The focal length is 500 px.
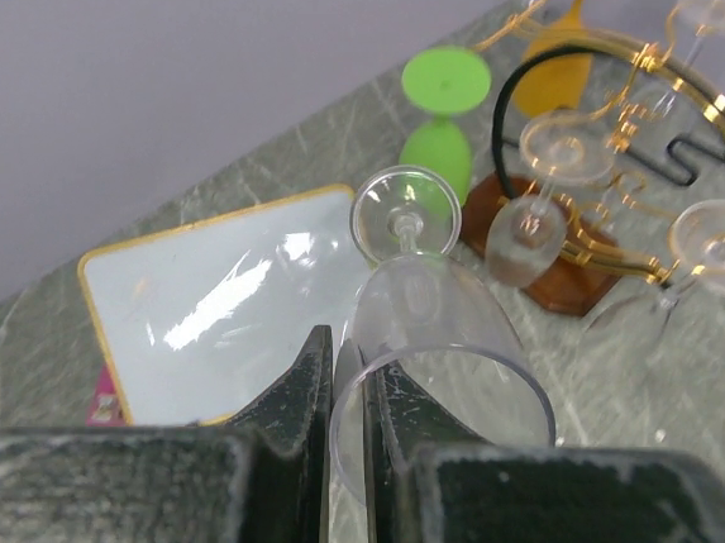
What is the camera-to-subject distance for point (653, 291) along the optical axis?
1.993 feet

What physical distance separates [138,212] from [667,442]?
71.3 centimetres

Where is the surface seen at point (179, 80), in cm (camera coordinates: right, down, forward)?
(-22.0, -22.9, 59.1)

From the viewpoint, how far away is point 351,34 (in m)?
0.712

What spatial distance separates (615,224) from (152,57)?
0.605 meters

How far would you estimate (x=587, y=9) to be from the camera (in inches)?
33.05

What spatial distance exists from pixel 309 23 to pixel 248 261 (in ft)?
1.127

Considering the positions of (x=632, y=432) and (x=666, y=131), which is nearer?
(x=666, y=131)

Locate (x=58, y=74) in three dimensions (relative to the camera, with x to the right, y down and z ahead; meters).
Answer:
(-0.310, -0.202, 0.500)

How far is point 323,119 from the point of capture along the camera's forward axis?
76.9 centimetres

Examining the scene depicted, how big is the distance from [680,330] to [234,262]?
0.519 metres

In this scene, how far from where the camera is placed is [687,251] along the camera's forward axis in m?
0.332

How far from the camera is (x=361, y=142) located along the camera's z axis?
0.744 meters

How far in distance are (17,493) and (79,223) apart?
0.709 m

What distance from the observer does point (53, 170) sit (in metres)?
0.569

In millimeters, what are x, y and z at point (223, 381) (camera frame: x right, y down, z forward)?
(-149, 118, 526)

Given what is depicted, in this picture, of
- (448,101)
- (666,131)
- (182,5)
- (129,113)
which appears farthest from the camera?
(129,113)

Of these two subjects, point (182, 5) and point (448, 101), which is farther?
point (182, 5)

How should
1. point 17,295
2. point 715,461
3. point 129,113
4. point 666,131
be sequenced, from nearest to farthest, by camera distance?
point 715,461 → point 666,131 → point 129,113 → point 17,295

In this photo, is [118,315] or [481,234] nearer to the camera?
[118,315]

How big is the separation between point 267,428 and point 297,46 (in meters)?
0.678

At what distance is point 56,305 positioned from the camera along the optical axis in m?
0.638

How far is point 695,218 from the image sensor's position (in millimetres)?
335
